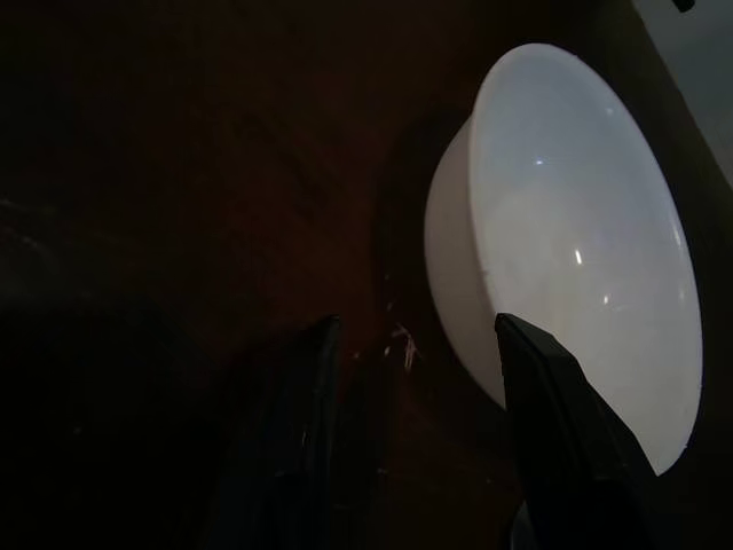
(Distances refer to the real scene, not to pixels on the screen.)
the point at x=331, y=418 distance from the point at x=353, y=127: 11.4 cm
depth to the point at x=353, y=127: 16.5 cm
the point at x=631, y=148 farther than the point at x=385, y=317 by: 6.0 cm
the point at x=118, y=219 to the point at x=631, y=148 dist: 20.9 cm
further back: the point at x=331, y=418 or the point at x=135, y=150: the point at x=135, y=150
